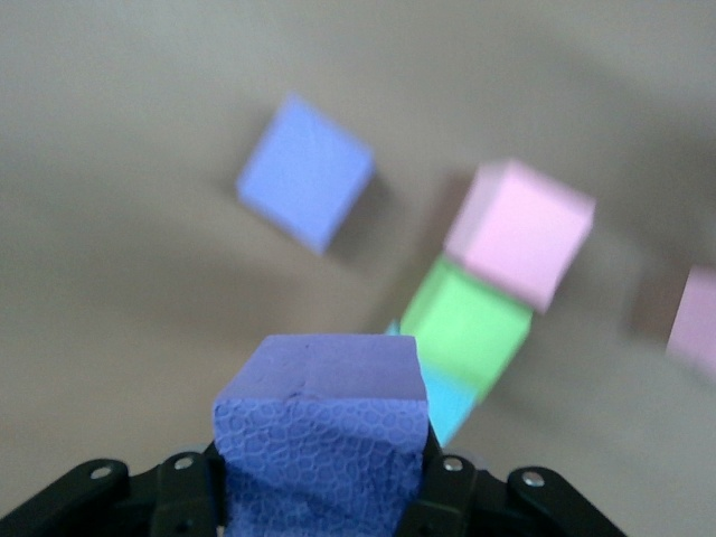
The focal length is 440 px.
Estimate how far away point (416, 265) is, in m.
0.318
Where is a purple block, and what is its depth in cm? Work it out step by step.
Location: (307, 172)
Endpoints: (260, 143), (351, 205)
Size in pixels = sqrt((351 - 260)**2 + (205 - 143)**2) = 110 px
True size ~ 6.1 cm
Depth = focal length * true size / size in pixels = 440 * 6.1 / 110 = 24.4 cm
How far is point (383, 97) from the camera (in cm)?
29.3
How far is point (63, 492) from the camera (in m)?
0.099
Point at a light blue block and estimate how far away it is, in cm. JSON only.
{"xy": [453, 397], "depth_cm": 27.7}
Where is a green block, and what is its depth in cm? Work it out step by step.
Location: (468, 329)
Endpoints: (438, 368), (488, 286)
Size in pixels = sqrt((488 - 438)**2 + (368 - 286)**2) = 96 px
True size ~ 6.0 cm
Depth = focal length * true size / size in pixels = 440 * 6.0 / 96 = 27.5 cm
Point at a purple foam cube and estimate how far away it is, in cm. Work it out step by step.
Location: (321, 416)
Endpoints: (215, 435), (426, 435)
Size in pixels = 426 - 215 = 211 px
True size ~ 5.6 cm
Depth = focal length * true size / size in pixels = 440 * 5.6 / 211 = 11.7 cm
